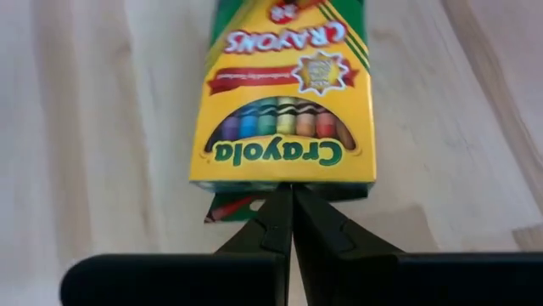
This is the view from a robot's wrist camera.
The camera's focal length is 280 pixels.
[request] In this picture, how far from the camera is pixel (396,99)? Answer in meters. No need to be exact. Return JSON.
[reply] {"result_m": 0.14}
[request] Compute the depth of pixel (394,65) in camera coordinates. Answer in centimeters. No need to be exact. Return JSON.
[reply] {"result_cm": 14}
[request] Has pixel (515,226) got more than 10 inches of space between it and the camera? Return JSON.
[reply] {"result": false}
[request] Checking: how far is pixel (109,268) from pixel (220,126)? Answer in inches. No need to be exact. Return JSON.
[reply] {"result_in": 4}
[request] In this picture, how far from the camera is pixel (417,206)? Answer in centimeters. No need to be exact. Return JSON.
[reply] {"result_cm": 13}
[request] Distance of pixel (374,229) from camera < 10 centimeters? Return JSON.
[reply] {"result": false}
